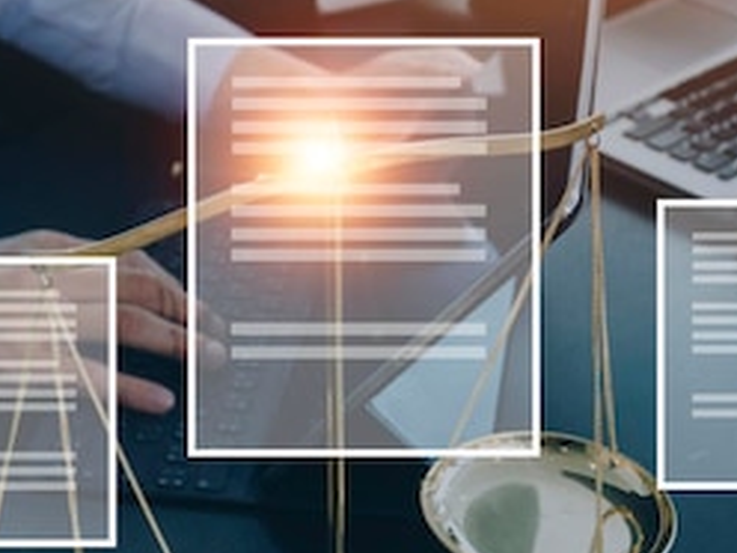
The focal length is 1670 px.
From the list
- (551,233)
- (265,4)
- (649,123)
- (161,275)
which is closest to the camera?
(551,233)

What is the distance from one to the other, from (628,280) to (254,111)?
1.22ft

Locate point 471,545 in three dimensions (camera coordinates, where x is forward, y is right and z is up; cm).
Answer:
(80, 5, -13)

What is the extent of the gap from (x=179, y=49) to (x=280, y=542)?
0.61 metres

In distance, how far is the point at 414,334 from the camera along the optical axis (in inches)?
36.2

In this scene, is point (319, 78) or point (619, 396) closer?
point (619, 396)

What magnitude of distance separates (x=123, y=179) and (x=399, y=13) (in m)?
0.45

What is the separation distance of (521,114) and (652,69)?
319mm

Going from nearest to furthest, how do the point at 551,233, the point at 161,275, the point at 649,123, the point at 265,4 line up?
the point at 551,233
the point at 161,275
the point at 649,123
the point at 265,4

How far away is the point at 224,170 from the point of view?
133 cm

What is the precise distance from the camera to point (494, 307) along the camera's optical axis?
90 cm

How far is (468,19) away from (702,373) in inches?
25.1

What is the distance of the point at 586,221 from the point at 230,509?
391 mm

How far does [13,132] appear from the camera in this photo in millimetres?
1483

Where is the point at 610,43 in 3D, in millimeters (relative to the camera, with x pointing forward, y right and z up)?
(1479, 215, 207)

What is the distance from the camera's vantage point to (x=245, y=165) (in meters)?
1.35

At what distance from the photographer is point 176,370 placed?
1.05 metres

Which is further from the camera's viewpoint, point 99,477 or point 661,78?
point 661,78

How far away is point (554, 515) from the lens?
0.83 metres

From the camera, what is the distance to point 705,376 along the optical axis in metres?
1.07

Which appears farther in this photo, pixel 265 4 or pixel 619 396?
pixel 265 4

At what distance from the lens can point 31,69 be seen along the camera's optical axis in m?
1.65

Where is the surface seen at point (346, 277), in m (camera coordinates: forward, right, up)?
(1.06, -0.01, 0.00)
